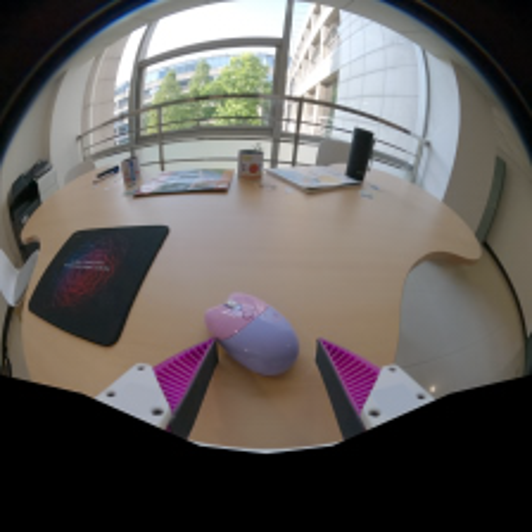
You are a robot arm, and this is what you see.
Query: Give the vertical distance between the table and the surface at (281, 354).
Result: around 0.028 m
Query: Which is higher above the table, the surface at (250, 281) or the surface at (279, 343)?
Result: the surface at (279, 343)
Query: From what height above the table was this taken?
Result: around 0.197 m
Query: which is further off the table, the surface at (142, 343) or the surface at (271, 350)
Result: the surface at (271, 350)
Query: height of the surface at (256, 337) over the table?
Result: around 0.036 m
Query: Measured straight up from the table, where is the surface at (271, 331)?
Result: around 0.037 m
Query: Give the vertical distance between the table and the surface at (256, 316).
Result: around 0.038 m
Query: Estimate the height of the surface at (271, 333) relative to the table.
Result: around 0.036 m
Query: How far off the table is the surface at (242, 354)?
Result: around 0.026 m
